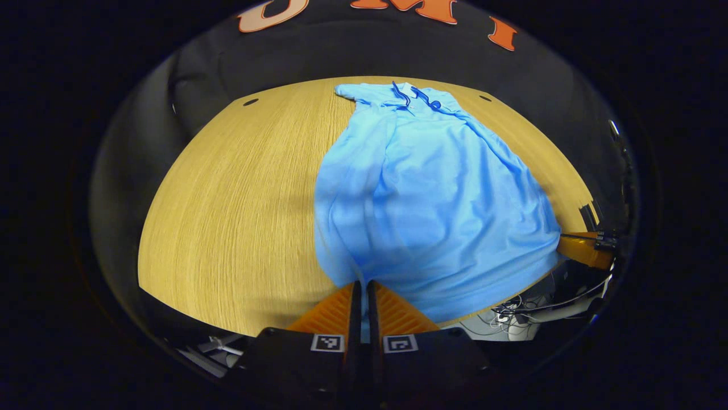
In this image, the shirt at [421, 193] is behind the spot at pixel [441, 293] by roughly 5.6 cm.
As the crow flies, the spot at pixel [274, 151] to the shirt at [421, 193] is 22.6 cm.
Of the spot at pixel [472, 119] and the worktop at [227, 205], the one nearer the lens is the worktop at [227, 205].
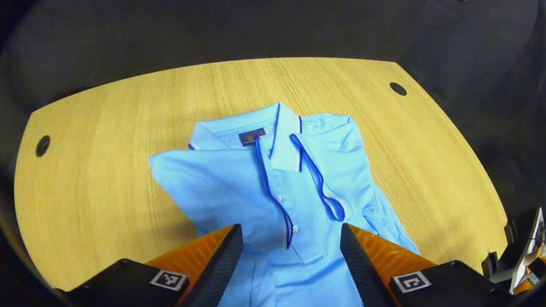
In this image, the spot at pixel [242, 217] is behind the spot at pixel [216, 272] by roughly 14.0 cm.
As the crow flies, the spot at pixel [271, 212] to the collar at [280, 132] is 13.5 cm.
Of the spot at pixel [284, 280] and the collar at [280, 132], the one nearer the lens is the spot at pixel [284, 280].
